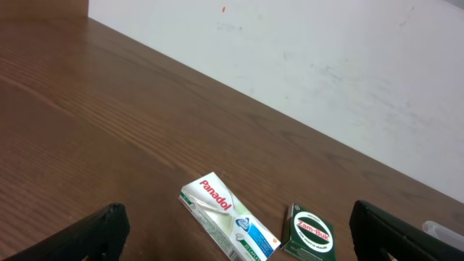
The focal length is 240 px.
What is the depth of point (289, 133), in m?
0.540
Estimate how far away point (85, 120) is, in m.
0.338
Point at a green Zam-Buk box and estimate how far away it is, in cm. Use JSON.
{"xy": [308, 243], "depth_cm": 28.0}
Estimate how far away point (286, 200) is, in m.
0.361
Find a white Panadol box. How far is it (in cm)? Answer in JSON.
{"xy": [247, 242], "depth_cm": 24.5}
